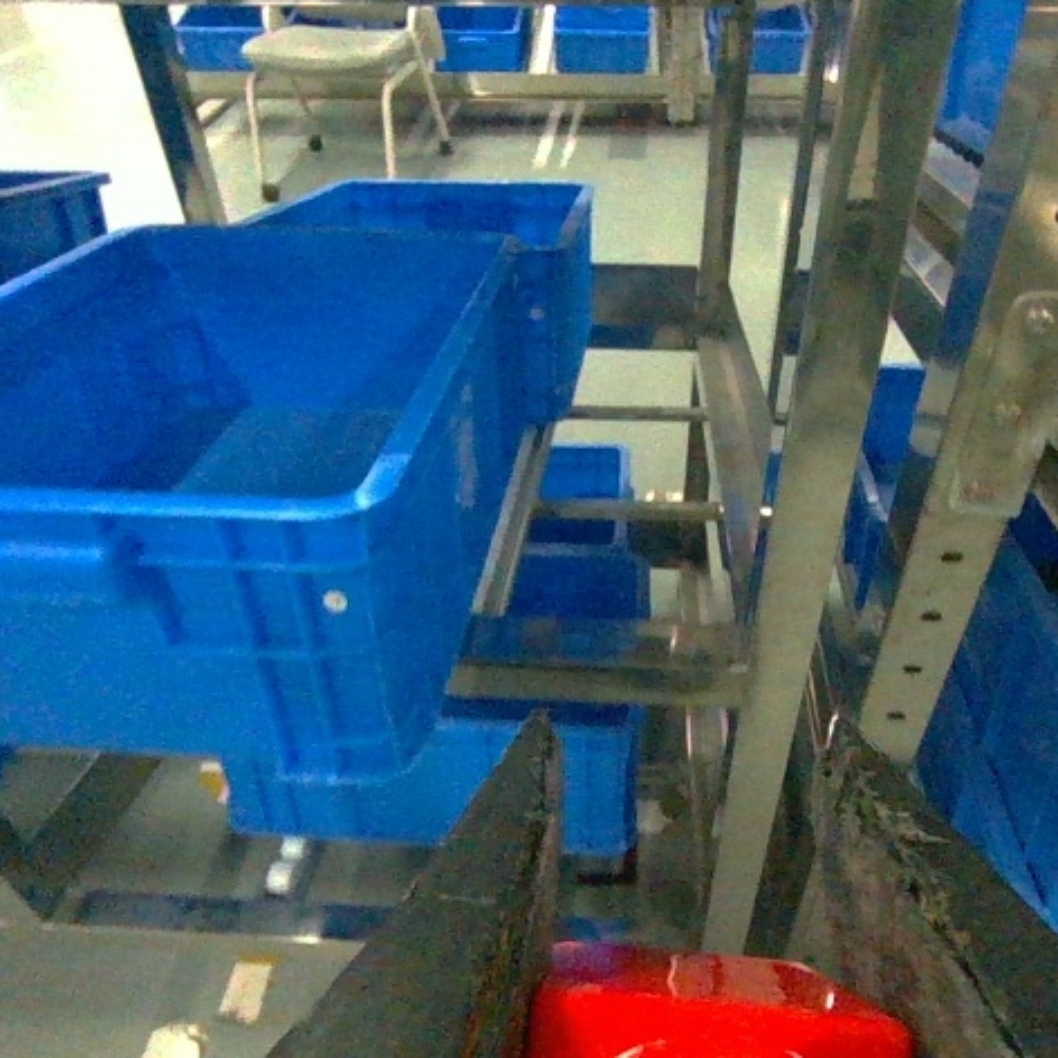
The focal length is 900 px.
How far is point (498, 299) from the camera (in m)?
0.64
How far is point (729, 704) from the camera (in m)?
0.57
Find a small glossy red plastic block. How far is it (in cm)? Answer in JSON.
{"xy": [608, 1000], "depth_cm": 7.5}
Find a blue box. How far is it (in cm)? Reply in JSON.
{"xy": [543, 216], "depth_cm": 110.1}
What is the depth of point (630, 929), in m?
1.07
